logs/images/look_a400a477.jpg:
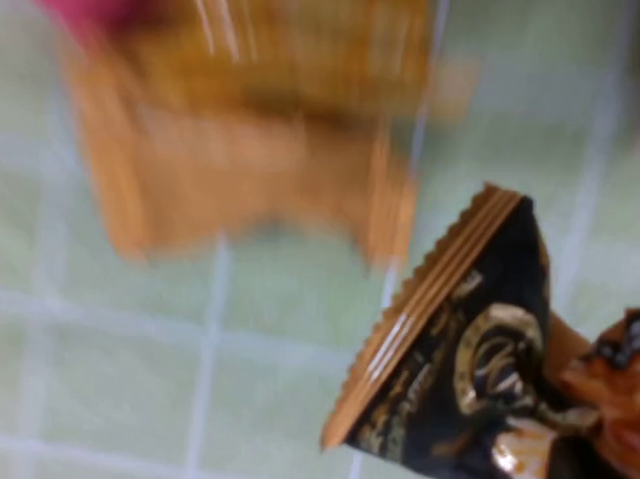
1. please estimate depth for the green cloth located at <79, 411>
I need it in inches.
10.0
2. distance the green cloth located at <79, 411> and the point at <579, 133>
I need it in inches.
7.1
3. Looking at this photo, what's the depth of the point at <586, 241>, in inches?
10.1
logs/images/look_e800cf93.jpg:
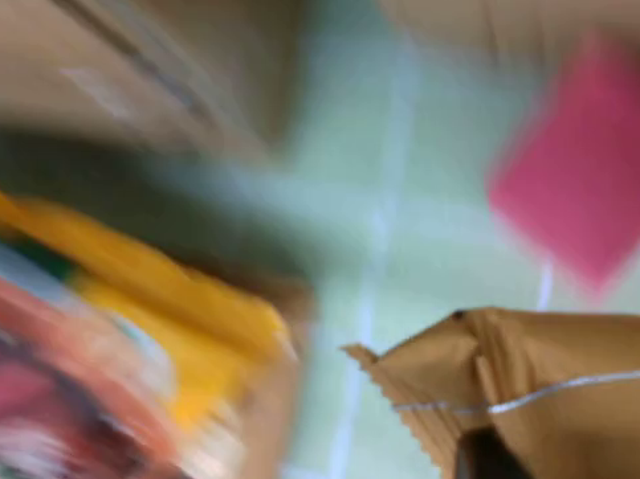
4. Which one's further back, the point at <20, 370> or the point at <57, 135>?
point at <57, 135>
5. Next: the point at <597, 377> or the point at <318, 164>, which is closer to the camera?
point at <597, 377>
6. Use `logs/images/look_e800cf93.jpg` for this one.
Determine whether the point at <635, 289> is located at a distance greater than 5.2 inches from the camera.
yep
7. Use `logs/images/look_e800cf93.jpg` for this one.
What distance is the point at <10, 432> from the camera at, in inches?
7.9
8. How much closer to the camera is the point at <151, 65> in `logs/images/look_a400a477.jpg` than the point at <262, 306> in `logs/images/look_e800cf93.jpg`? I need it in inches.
1.3
